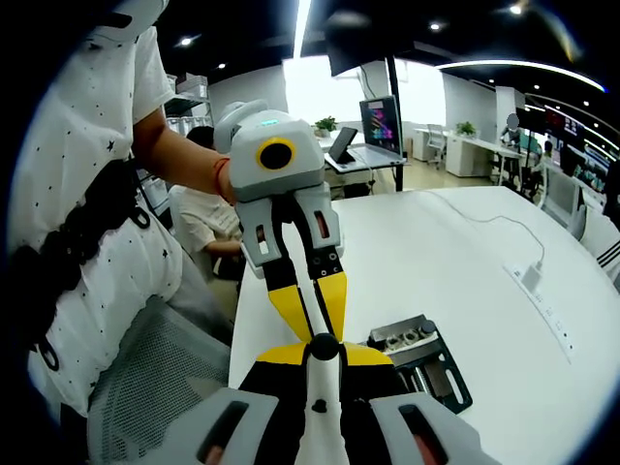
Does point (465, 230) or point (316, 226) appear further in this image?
point (465, 230)

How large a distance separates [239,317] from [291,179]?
27.9 centimetres

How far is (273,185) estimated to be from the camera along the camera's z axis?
15.8cm

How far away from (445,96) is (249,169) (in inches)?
206.12

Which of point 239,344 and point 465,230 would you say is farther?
point 465,230

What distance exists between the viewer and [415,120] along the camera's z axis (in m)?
3.478

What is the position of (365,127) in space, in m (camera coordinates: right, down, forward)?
(0.217, -0.558, 0.840)

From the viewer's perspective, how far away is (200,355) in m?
0.236

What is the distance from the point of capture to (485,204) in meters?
0.563

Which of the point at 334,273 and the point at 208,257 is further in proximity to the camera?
the point at 208,257

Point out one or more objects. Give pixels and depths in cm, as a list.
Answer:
- stopper [323,347]: 11.8 cm
- vise [427,363]: 19.7 cm

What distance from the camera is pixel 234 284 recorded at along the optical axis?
106.0 centimetres

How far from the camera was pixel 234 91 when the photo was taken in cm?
300.3

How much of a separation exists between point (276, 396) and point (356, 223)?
513 mm

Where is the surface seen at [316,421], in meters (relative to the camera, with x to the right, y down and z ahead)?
(-0.004, 0.215, 0.182)

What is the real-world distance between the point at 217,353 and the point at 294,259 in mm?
258

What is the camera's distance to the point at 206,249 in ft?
2.596

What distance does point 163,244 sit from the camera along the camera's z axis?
0.220 metres
